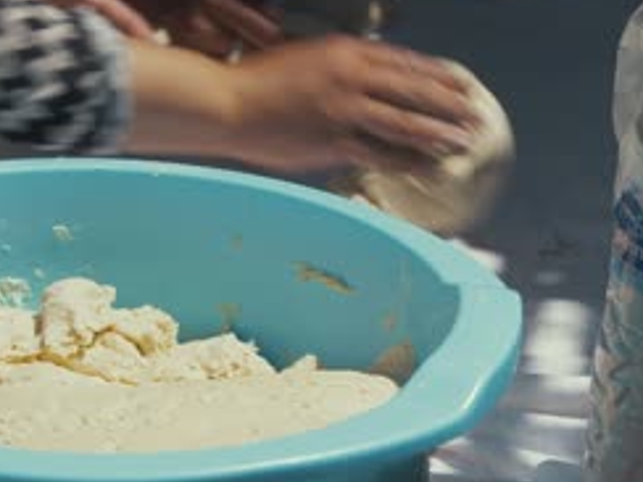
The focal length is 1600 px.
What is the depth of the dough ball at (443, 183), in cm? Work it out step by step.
Edge pixels: (469, 68), (362, 201)
Physical size ≈ 8.9 cm
Apparent size = sqrt((469 - 362)^2 + (201 - 68)^2) = 171 px
Depth = focal length * physical size / apparent size = 1600 * 8.9 / 171 = 83.3 cm
